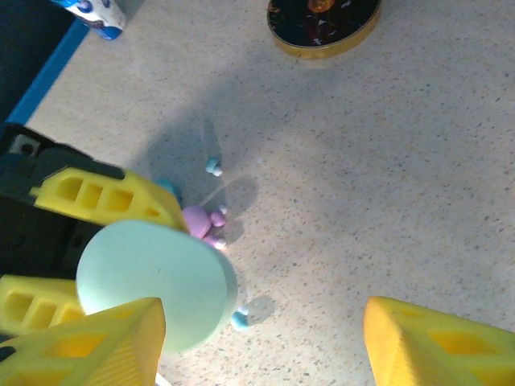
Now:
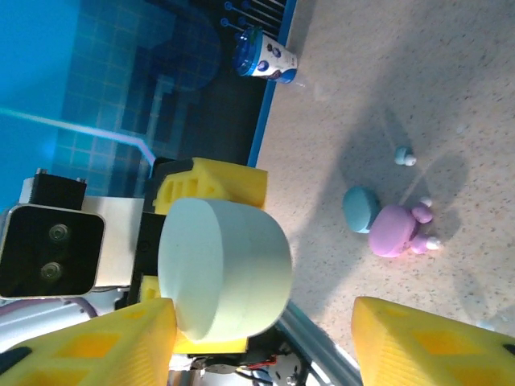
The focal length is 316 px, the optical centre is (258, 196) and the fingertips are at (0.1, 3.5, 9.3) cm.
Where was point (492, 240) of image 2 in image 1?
[260, 248]
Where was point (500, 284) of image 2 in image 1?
[258, 280]
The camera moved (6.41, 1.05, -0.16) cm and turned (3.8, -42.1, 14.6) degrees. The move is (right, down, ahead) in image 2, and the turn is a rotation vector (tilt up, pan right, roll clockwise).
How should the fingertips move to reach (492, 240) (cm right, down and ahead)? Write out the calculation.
In image 1: (260, 248)
Lens distortion: small
With the camera's turn undone = (260, 248) rotated by (-3.8, 42.1, -14.6) degrees = (572, 253)
Parallax in x = 572 - 492 = 80 px
Pixels from centre = 572 - 258 = 314 px
Depth = (focal length * move right - pixels from centre * move ahead) / parallax = (316 * 6.41 - 314 * (-0.16)) / 80 = (2025.56 - (-50.24)) / 80 = 2075.8 / 80 = 25.9 cm
Right of the camera ≈ 19.4 cm
Down from the camera ≈ 3.7 cm
From the fingertips = (right, down, depth) - fingertips = (19.4, 3.7, 25.9) - (0.1, 3.5, 9.3) = (19.3, 0.2, 16.6) cm
Between the fingers? no
